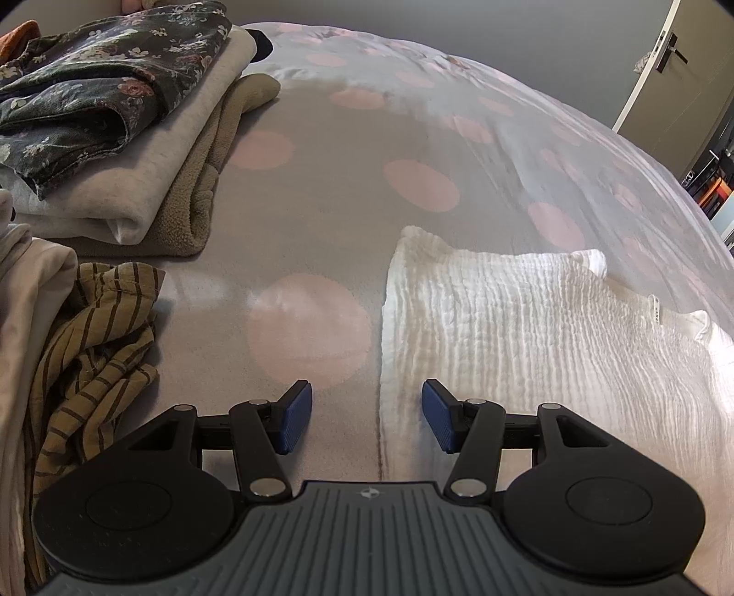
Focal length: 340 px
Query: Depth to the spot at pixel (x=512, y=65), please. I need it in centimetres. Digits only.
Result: 121.9
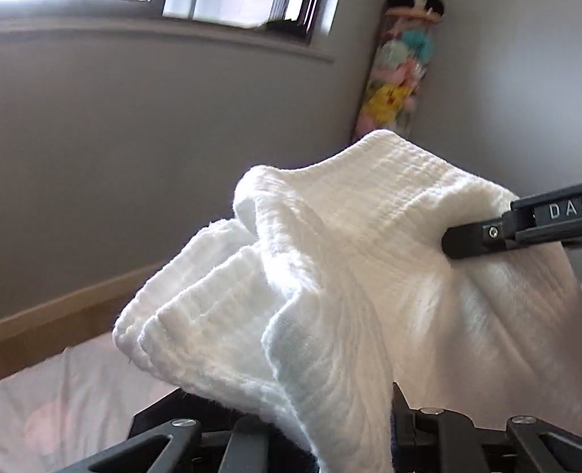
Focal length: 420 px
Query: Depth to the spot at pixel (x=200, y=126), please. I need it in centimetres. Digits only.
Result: 148.0
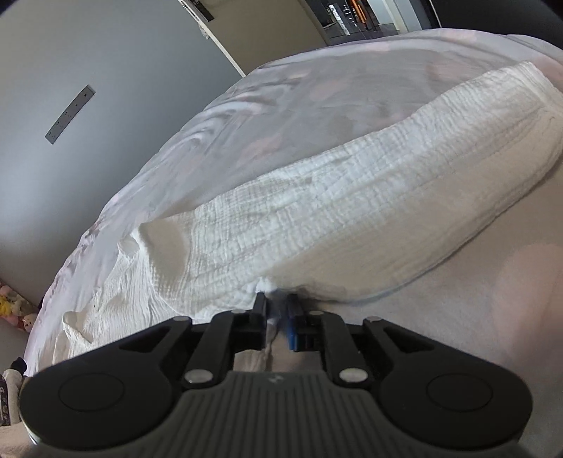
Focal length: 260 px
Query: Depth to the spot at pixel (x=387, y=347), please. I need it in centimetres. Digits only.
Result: 6.7
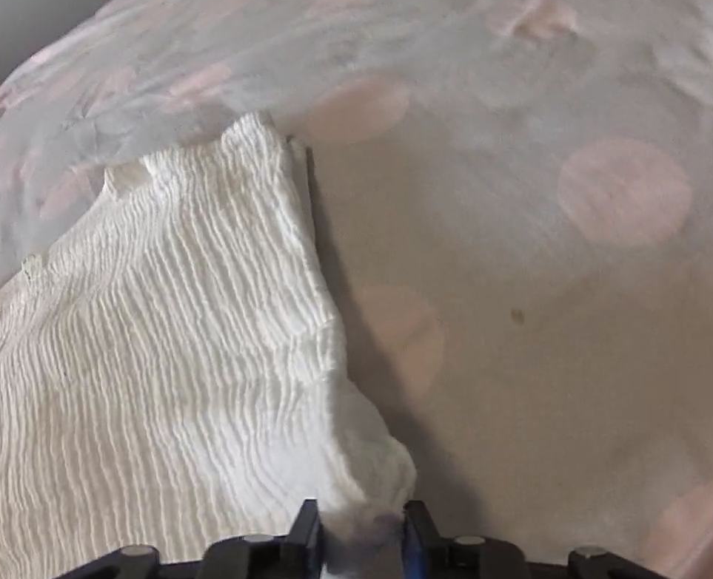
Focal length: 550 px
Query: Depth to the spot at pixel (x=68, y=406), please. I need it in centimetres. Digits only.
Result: 28.7
